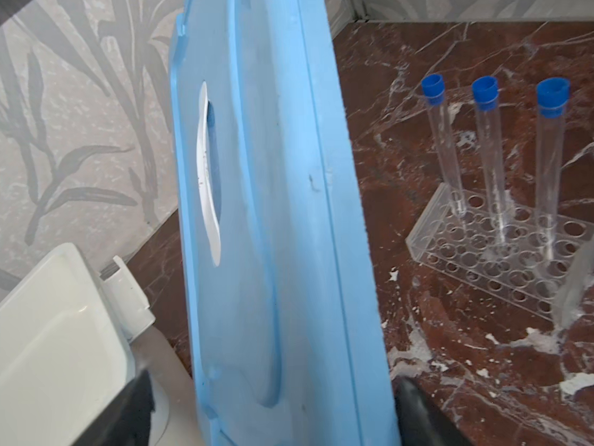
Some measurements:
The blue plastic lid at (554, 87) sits 253 millimetres from the gripper's fingertips.
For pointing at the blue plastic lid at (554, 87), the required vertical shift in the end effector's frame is up.
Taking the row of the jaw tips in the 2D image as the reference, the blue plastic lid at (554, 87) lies above it.
